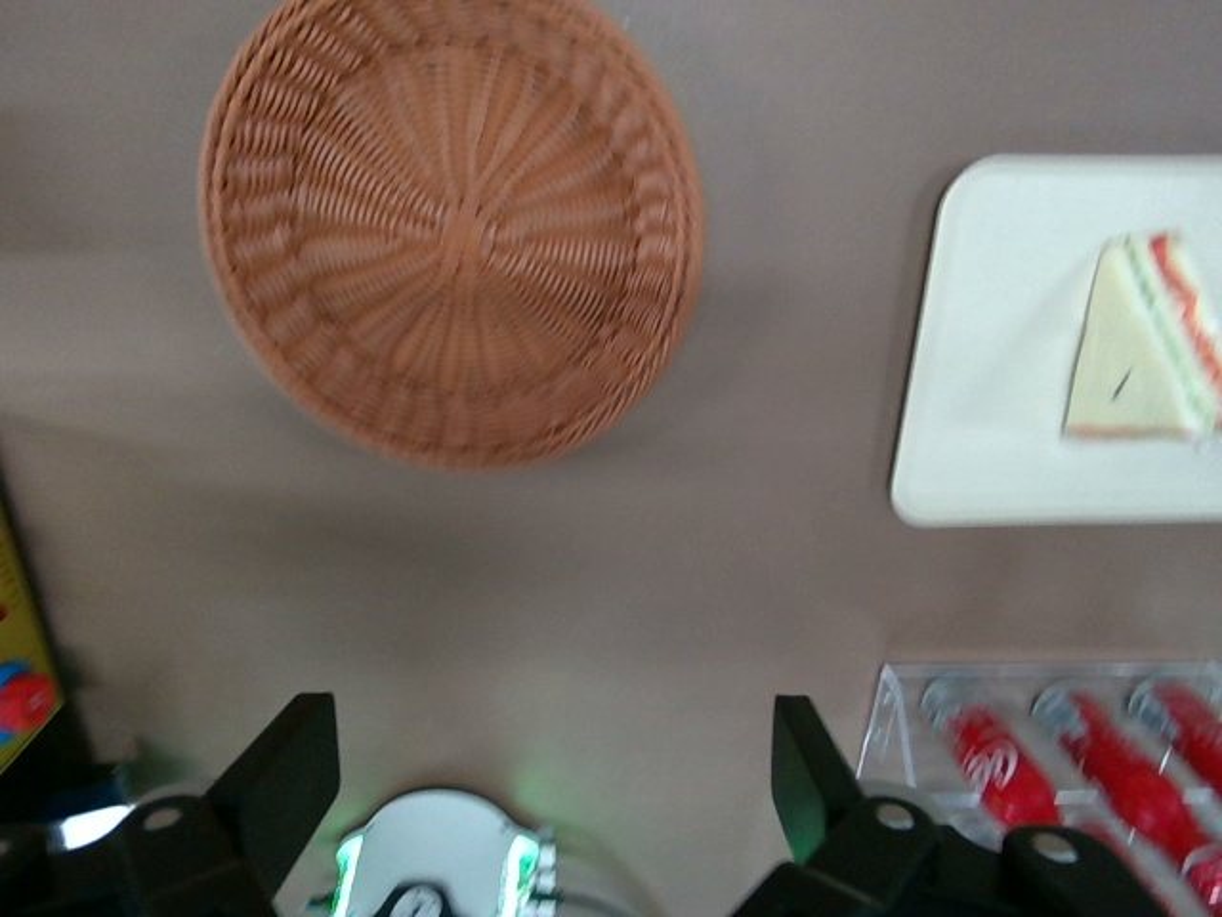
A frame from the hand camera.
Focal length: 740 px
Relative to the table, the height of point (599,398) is 49 mm.
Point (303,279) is 17 mm above the table.
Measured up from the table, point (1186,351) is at 69 mm.
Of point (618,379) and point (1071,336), point (618,379) is higher.
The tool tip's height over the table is 381 mm.
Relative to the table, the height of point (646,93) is 61 mm.
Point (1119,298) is 26 mm above the table.
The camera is 508 mm above the table.
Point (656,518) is 0 mm above the table.
